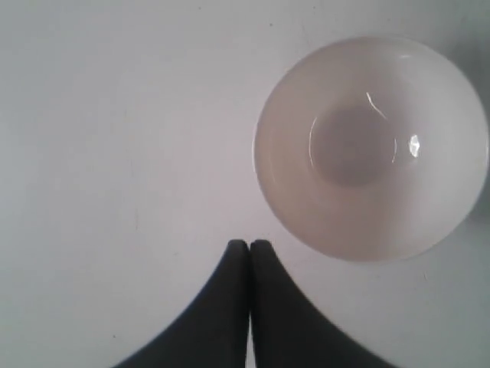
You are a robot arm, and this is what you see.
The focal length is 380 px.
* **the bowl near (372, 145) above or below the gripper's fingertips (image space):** above
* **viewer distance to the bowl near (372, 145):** 0.241 metres
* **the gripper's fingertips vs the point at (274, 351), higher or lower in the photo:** higher
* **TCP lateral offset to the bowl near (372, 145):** 0.080 metres right
